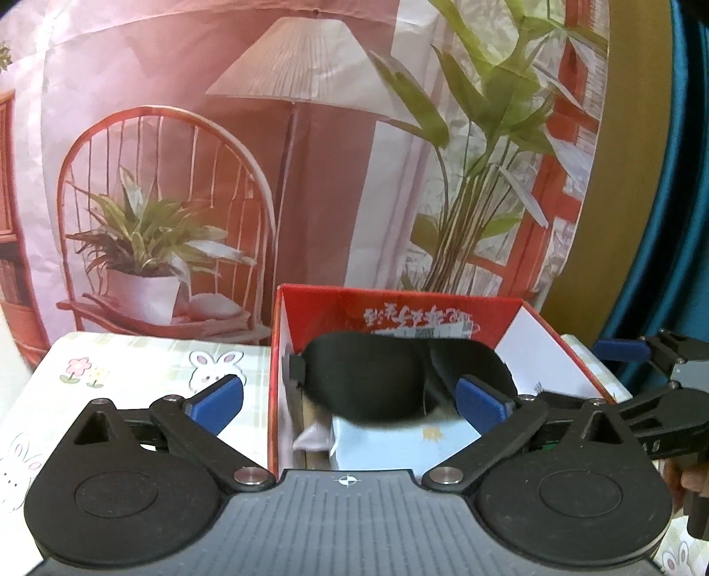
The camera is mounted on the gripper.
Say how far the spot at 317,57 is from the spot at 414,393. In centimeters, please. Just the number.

39.3

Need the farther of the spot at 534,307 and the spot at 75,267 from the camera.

spot at 534,307

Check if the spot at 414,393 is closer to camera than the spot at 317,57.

yes

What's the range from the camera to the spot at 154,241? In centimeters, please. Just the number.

42.4

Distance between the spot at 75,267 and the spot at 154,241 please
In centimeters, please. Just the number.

20.3

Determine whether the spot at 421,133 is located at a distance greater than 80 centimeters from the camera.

no

